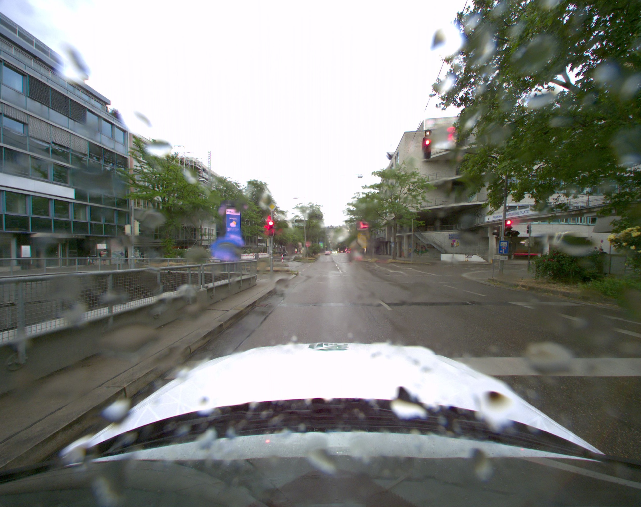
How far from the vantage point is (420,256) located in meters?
43.8

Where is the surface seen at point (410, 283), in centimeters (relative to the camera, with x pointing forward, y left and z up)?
(1193, -424, -154)

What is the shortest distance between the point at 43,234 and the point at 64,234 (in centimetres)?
175

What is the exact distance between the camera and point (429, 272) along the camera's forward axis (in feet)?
59.6

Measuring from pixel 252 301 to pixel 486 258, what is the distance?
120ft

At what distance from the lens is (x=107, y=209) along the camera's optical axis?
25.8 m

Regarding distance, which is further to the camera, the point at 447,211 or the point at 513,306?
the point at 447,211

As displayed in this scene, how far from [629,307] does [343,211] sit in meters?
41.6

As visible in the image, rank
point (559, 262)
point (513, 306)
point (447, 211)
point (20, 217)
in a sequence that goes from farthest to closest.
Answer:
point (447, 211) > point (20, 217) > point (559, 262) > point (513, 306)

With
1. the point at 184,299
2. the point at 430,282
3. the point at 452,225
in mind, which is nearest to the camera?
the point at 184,299

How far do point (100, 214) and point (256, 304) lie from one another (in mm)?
33404

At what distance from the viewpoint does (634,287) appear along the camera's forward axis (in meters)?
6.68

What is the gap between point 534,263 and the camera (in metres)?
11.0

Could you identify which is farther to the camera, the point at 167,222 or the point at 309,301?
the point at 167,222

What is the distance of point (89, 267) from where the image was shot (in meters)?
11.2

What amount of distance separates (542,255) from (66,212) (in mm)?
41733

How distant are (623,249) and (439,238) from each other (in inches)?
1378

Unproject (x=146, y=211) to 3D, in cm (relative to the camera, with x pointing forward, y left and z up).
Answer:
(2714, 2017, 453)

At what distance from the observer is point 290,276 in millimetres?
15037

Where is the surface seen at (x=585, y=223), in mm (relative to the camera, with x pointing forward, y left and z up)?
(33822, -36762, 3958)

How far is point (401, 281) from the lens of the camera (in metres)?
12.8

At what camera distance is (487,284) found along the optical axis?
453 inches

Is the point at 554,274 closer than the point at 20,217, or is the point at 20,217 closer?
the point at 554,274
